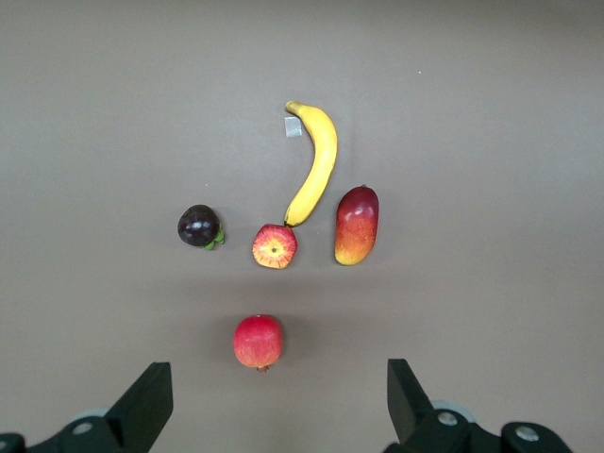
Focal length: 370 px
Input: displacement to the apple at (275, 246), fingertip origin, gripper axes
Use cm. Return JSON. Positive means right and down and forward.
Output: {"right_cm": -3.4, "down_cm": -0.7, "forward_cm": 36.8}
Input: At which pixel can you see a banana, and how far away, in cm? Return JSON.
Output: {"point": [315, 166], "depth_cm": 54.7}
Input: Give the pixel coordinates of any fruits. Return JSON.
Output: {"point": [258, 341]}
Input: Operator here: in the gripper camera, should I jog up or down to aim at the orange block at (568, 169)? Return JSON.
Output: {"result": null}
